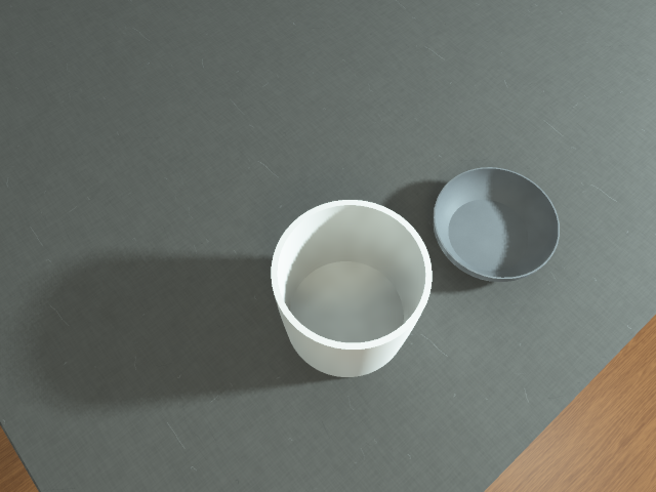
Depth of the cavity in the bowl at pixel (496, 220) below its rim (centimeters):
2.7 cm
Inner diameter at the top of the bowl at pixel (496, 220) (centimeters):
10.5 cm
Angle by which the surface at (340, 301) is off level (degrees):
0°
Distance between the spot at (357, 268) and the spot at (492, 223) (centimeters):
13.1 cm
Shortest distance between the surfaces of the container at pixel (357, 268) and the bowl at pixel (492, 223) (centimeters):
4.2 cm
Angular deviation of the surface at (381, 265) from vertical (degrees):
3°
